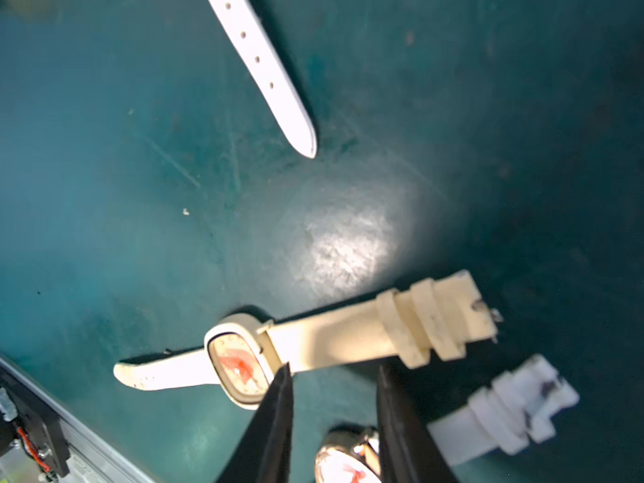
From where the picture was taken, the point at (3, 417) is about 32.5 cm away.
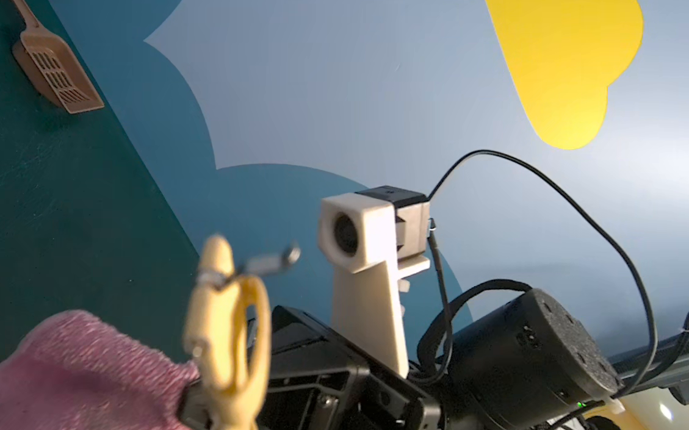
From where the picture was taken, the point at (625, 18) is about 58.8 cm away.
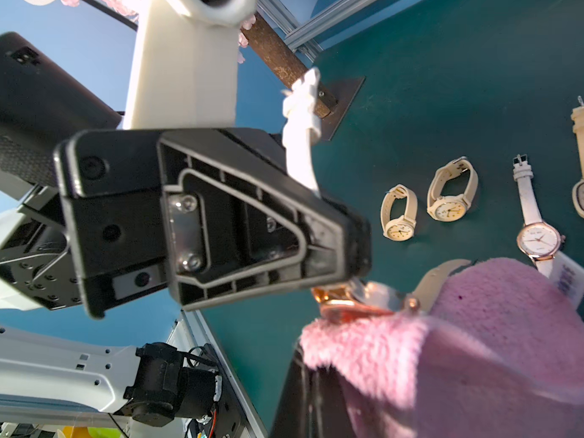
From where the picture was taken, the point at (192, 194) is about 11.2 cm away.
